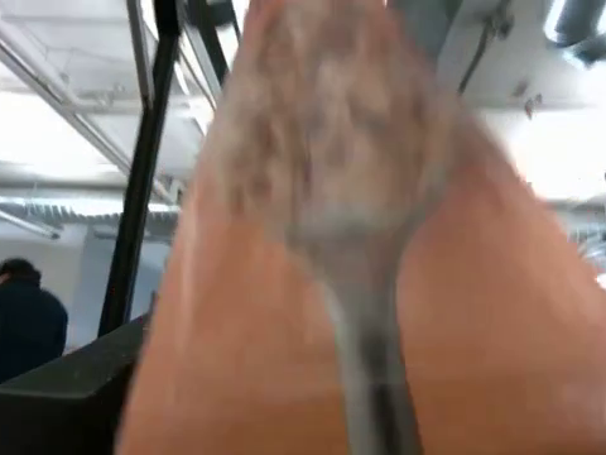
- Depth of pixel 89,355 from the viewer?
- 0.07 meters.
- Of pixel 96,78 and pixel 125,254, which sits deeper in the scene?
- Pixel 96,78.
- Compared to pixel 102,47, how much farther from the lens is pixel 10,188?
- 1.71 meters.
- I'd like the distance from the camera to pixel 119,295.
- 0.70 meters.
